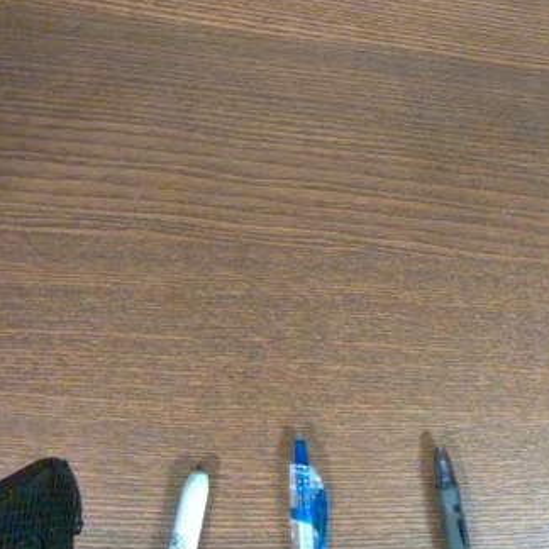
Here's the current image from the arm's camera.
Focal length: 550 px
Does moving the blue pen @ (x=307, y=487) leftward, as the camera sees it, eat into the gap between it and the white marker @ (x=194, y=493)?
Yes.
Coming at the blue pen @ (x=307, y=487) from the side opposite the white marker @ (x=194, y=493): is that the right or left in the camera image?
Right.
